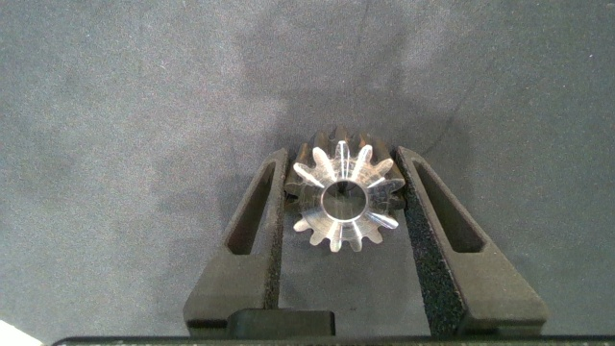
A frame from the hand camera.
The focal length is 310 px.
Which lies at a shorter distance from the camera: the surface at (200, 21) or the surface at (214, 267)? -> The surface at (214, 267).
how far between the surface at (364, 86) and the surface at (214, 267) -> 81 mm.
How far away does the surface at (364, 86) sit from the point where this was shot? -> 115 mm.
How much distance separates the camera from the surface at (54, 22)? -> 115 mm.
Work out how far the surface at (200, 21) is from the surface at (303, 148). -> 59 mm.
